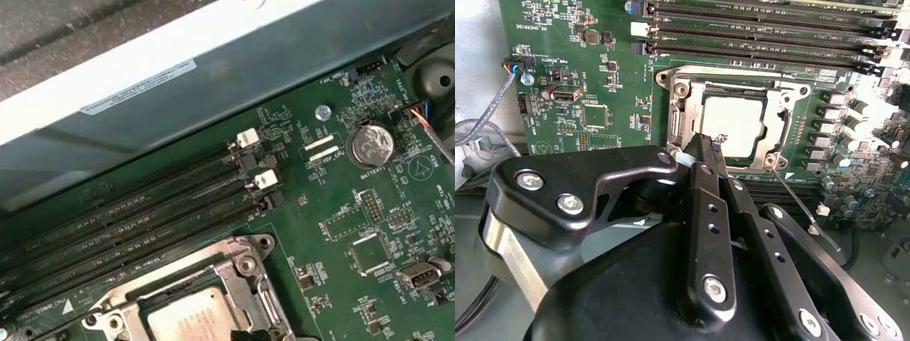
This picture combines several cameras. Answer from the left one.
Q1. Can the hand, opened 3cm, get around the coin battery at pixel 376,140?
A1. Yes.

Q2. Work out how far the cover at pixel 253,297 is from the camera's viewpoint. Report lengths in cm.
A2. 19.8

